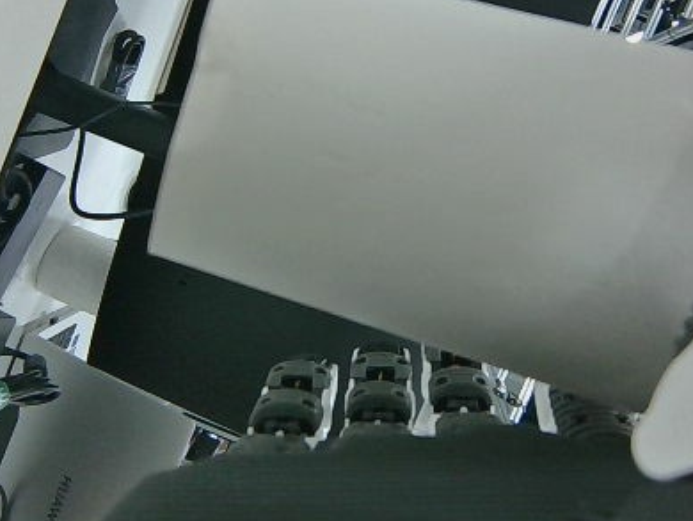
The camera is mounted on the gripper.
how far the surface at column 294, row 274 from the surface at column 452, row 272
28 millimetres
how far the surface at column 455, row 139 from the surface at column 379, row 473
50 millimetres
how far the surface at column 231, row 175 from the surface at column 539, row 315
53 millimetres
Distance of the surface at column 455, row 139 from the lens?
121 millimetres
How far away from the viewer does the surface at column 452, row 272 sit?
126 millimetres
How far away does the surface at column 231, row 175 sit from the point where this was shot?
134 millimetres
